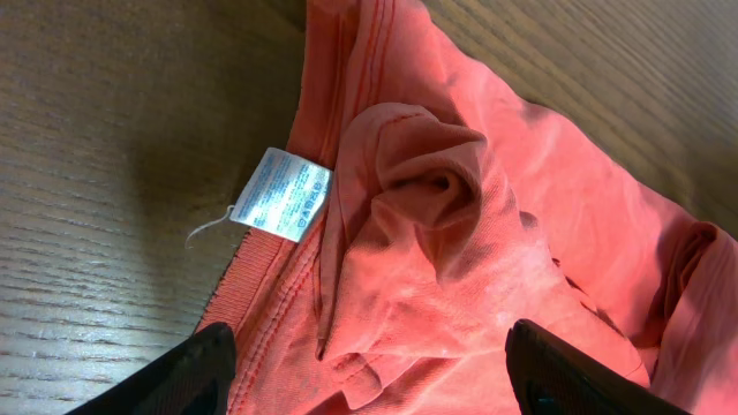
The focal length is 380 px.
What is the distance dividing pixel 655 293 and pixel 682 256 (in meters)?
0.035

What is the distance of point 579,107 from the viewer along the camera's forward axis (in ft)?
0.746

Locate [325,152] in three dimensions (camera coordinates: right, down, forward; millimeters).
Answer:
(-18, -22, 148)

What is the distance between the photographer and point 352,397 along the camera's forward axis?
0.159 m

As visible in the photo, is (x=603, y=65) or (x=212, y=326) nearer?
(x=212, y=326)

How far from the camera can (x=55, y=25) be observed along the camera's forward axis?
0.119 metres

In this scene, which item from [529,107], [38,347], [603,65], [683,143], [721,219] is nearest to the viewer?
[38,347]

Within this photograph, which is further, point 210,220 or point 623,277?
point 623,277

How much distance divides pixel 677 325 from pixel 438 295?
222 millimetres

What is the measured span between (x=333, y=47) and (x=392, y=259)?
88 millimetres

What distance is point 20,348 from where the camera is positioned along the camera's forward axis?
0.121 m

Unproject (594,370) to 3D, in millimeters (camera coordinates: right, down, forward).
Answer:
(39, 29, 66)

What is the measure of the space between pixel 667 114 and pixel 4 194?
36.7 cm

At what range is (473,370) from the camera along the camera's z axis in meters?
0.191

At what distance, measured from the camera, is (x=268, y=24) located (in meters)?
0.147

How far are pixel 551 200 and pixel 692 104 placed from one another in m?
0.176

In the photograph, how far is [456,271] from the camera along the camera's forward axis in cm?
13.4

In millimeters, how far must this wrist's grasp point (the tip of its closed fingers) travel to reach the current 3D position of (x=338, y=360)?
64

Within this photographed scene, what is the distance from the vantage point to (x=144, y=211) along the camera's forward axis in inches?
5.25

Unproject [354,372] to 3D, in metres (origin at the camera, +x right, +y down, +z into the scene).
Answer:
(-0.007, 0.068, 0.155)

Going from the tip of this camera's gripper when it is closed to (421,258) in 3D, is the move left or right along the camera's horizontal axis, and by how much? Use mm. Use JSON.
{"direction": "right", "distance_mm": 20}

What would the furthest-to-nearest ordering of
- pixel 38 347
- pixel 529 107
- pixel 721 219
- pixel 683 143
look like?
pixel 721 219 → pixel 683 143 → pixel 529 107 → pixel 38 347

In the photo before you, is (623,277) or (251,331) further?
(623,277)

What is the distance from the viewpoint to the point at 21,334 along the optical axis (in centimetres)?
12.1

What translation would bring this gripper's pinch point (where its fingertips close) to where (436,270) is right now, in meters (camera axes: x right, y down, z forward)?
(0.025, -0.011, 0.044)

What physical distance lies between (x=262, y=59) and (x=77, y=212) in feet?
0.279

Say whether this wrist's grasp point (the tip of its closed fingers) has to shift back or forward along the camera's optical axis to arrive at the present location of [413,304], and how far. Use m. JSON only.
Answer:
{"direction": "forward", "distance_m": 0.054}
